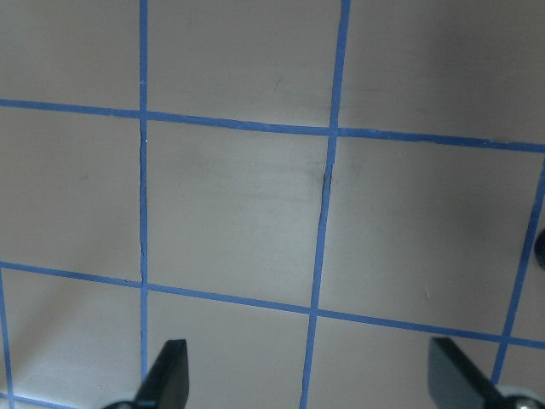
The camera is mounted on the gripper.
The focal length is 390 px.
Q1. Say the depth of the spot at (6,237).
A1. 576 millimetres, roughly.

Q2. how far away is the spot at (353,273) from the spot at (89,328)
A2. Around 401 millimetres, point to point.

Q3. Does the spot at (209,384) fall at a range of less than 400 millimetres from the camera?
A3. no

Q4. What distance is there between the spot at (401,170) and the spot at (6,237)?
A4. 563 millimetres or so.

